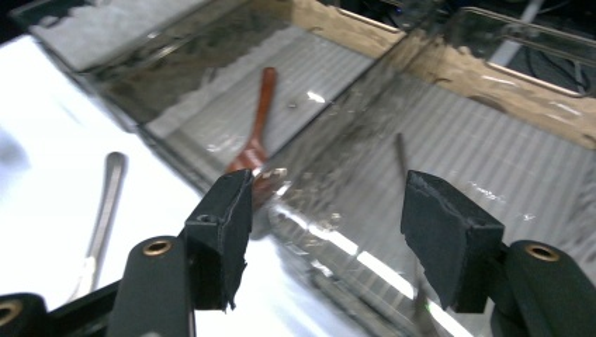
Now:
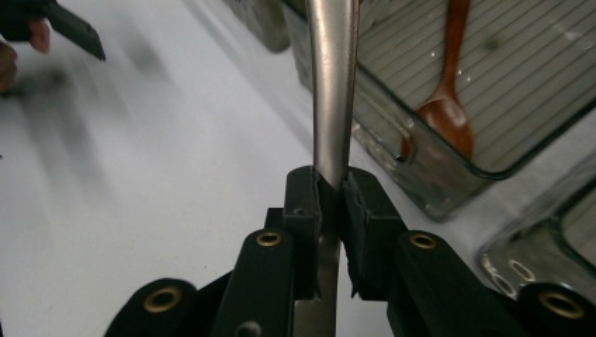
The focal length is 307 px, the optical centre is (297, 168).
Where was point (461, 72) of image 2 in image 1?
[271, 127]
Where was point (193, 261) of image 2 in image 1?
hidden
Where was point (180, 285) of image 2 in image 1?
on the gripper
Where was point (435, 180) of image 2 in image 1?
hidden
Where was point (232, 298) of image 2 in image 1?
on the gripper
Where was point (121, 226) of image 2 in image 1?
out of view
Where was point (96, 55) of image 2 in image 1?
out of view
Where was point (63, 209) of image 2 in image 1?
out of view
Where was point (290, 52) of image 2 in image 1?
hidden
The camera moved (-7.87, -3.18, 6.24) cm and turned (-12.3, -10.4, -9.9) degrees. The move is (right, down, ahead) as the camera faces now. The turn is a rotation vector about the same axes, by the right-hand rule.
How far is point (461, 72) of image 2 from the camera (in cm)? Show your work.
In image 1: (271, 127)
Lens distortion: small
With the camera's turn undone = (271, 127) rotated by (12.3, 10.4, 9.9) degrees = (341, 58)
Disparity in x = 341 − 461 = -120 px
Pixels from centre = 341 − 297 = 44 px
Depth = (focal length × move right − pixels from centre × move ahead) ÷ disparity = (307 × (-7.87) − 44 × 6.24) ÷ (-120) = (-2416.09 − 274.56) ÷ (-120) = -2690.65 ÷ (-120) = 22.4 cm
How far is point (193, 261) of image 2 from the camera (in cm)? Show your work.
In image 1: hidden, so can't triangulate
Depth by eye ≈ 19.5 cm
